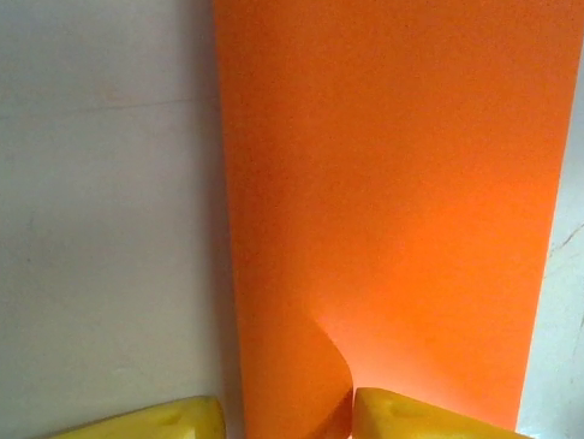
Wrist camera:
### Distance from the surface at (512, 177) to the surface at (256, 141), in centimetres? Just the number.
6.4

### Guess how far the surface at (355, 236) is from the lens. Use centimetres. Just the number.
8.7

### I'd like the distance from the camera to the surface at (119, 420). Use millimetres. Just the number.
75

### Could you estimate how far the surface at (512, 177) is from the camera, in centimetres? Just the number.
10.8

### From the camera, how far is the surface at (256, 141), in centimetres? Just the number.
7.5

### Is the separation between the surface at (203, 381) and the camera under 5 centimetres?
No.

